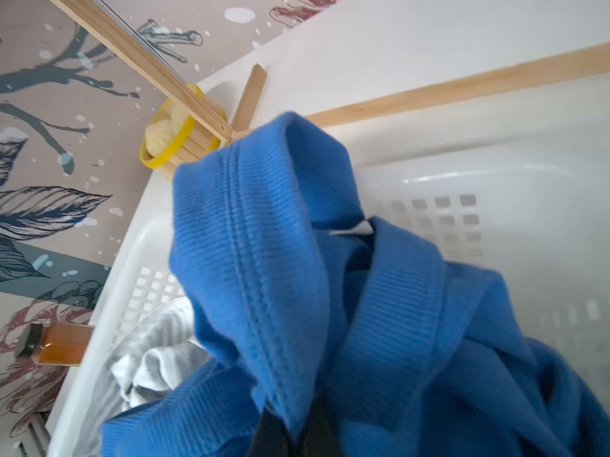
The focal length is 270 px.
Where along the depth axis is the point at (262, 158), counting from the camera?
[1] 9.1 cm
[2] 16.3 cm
1
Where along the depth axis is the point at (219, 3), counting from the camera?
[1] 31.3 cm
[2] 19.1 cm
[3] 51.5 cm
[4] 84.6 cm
3
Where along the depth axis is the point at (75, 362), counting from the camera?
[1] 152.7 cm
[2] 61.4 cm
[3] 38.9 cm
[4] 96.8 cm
3
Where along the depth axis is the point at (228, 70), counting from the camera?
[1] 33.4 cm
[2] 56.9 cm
2
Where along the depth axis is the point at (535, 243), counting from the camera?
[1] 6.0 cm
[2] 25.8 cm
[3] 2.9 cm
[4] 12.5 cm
4
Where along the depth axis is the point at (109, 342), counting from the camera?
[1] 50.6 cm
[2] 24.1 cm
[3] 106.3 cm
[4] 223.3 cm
2
